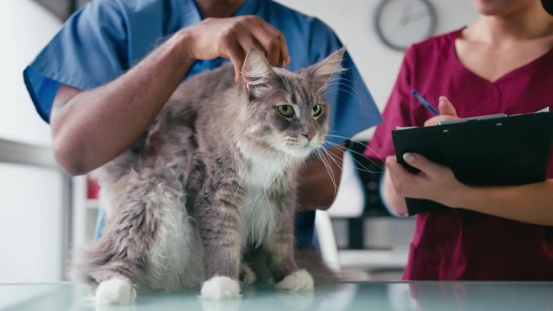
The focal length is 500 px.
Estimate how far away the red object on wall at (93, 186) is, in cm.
329.3
